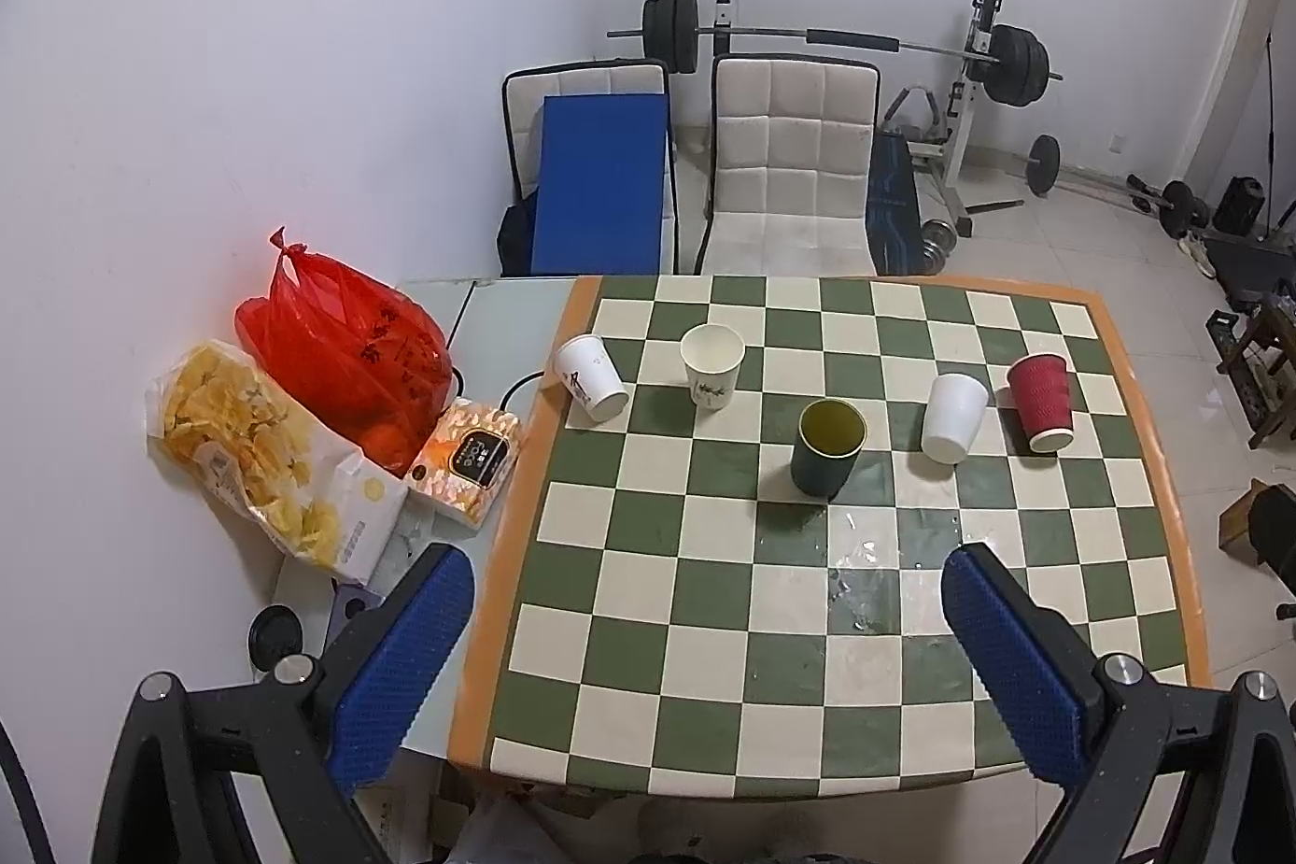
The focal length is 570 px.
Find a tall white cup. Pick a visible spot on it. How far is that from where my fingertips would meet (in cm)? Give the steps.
Where the fingertips would meet: at (703, 528), depth ≈ 13.1 cm
Tall white cup: at (584, 362), depth ≈ 68.0 cm
Forward = object depth - fingertip depth = 68.0 - 13.1 = 54.9 cm
Right of the fingertips ≈ -14.5 cm
Down from the fingertips ≈ -5.5 cm
Total distance = sqrt(forward^2 + right^2 + down^2) = sqrt(54.9^2 + (-14.5)^2 + (-5.5)^2) = 57.0 cm
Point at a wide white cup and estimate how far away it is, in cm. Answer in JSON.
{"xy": [957, 400], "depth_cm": 63.1}
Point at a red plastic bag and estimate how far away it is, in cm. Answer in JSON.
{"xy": [345, 341], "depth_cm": 55.0}
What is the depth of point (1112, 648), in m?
0.488
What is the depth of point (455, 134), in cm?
101.4
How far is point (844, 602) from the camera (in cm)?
55.8
